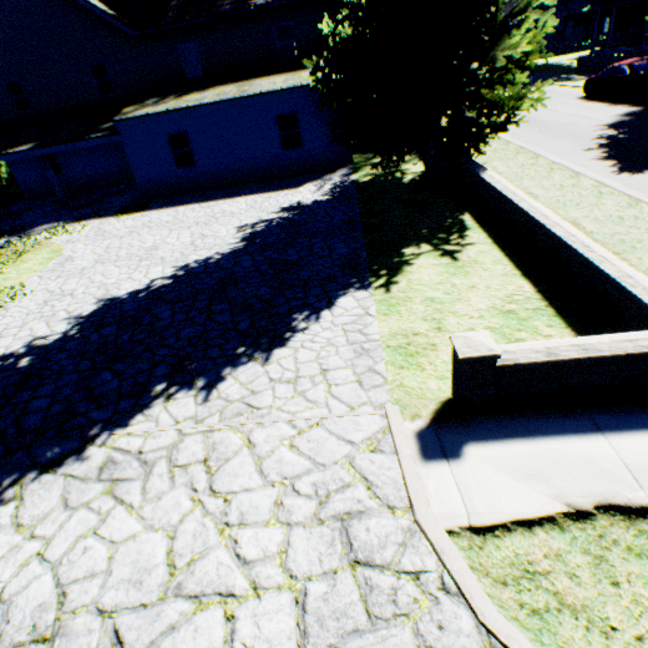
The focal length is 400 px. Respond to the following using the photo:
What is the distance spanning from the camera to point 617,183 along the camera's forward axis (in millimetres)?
10905

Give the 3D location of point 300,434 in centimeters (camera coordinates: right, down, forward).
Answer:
(-31, 141, 521)

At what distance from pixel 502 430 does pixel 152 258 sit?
1027 centimetres

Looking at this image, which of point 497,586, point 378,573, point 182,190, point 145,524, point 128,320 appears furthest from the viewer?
point 182,190

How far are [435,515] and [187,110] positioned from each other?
1805cm

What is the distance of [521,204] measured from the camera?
8.53 meters

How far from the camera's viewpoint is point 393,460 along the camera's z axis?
4.68 m

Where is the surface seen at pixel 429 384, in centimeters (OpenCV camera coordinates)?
(145, 83, 564)

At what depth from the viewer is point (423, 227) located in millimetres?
10364

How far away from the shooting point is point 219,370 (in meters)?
6.57

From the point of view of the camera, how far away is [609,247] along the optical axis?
787 cm

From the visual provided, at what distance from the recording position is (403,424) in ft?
16.5

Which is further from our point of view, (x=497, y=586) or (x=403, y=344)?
(x=403, y=344)

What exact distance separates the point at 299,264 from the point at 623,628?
791 centimetres

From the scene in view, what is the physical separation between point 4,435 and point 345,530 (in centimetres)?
546

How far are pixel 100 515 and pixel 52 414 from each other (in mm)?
2533

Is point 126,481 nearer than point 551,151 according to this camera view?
Yes

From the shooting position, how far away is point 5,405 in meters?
6.62

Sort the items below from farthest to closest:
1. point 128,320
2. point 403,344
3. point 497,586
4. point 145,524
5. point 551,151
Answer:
point 551,151
point 128,320
point 403,344
point 145,524
point 497,586

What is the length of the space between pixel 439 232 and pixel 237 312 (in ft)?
17.7

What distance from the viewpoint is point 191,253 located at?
1132 cm

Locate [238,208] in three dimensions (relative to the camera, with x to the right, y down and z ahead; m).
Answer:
(-3.18, -4.29, 14.47)

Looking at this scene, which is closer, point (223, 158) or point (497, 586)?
point (497, 586)
